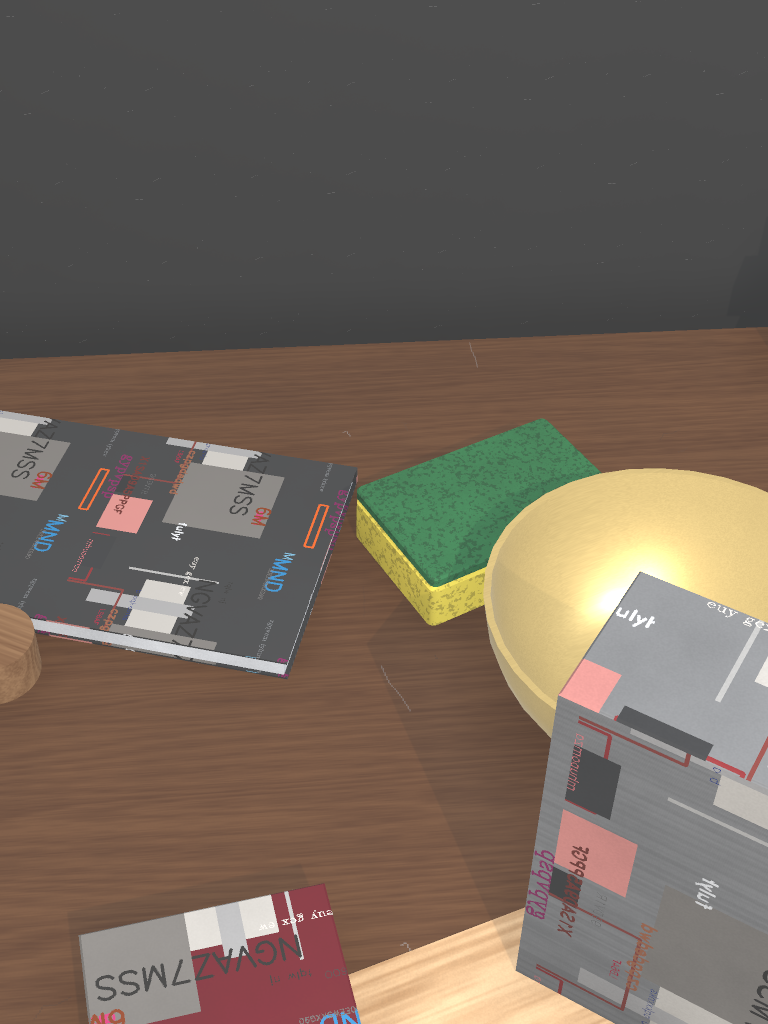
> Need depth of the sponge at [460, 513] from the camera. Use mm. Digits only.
674
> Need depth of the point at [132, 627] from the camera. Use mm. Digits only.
648
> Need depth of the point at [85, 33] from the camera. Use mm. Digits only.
710
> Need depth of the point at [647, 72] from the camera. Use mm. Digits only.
752
